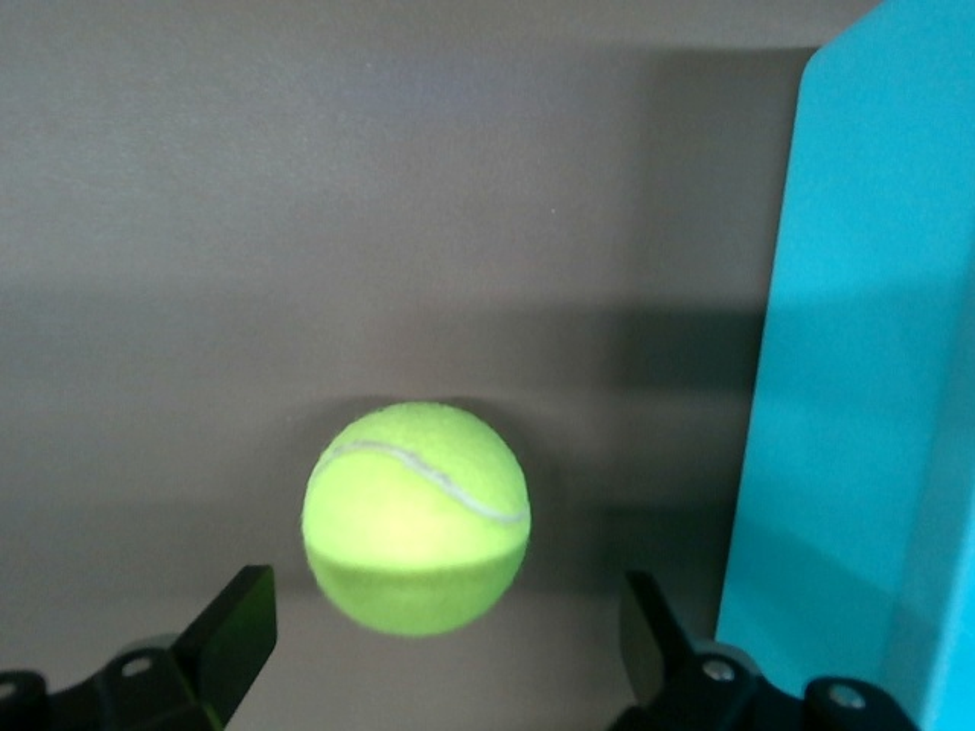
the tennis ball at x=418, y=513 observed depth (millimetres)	146
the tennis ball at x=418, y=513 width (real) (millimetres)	61
